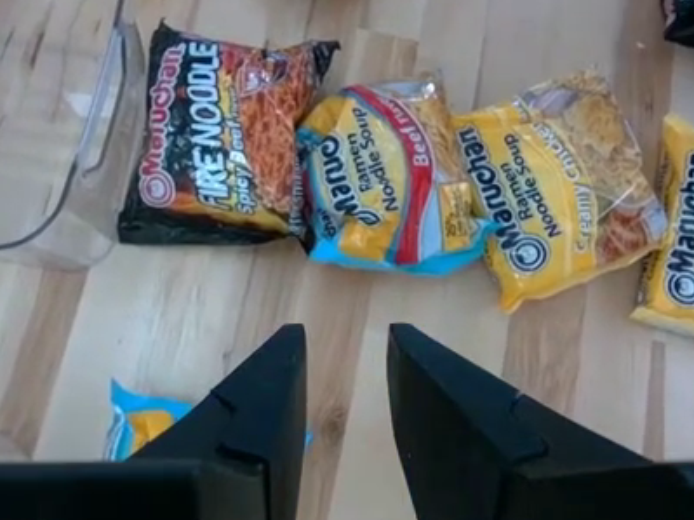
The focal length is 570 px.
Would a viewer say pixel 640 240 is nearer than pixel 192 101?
No

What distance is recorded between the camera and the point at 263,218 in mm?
333

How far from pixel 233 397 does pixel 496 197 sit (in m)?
0.308

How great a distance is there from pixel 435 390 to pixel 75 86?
1.235 ft

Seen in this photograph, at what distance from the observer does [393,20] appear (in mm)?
407

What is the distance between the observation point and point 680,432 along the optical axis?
1.201 ft

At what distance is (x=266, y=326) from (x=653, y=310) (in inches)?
9.23

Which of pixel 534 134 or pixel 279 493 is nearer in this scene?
pixel 279 493

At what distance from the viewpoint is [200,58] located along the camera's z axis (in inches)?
13.03

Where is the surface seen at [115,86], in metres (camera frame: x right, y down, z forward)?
(-0.118, -0.089, 0.275)

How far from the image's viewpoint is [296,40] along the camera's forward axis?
0.394m

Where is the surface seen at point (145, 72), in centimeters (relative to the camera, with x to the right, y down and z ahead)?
(-12.8, -11.8, 34.2)

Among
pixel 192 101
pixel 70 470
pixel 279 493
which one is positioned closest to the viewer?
pixel 70 470

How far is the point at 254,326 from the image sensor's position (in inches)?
13.72

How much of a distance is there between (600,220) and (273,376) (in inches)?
12.62

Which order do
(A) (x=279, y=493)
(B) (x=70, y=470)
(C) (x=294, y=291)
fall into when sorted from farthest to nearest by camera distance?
(C) (x=294, y=291) → (A) (x=279, y=493) → (B) (x=70, y=470)

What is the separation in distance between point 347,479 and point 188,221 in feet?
0.595

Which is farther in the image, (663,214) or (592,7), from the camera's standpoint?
(592,7)

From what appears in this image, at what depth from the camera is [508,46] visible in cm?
41.2

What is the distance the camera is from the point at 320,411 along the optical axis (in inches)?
13.48

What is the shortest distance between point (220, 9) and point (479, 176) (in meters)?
0.217

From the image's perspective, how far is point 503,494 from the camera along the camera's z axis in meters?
0.062

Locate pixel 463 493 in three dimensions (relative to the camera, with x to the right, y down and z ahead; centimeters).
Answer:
(1.4, 2.9, 7.3)
